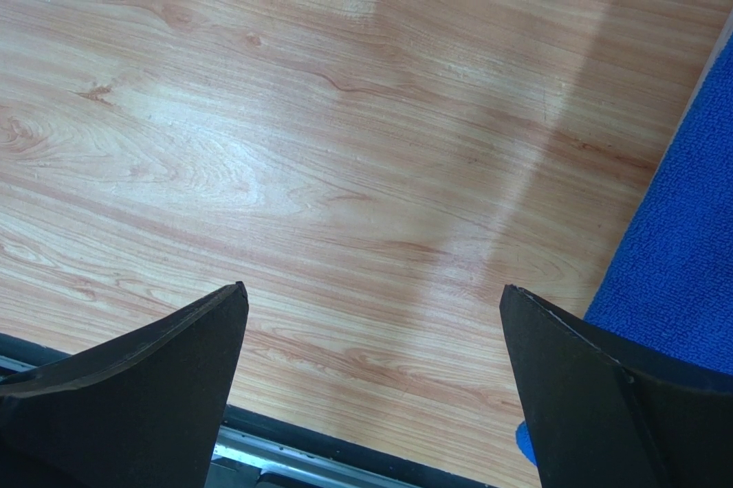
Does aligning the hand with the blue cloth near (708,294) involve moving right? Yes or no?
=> Yes.
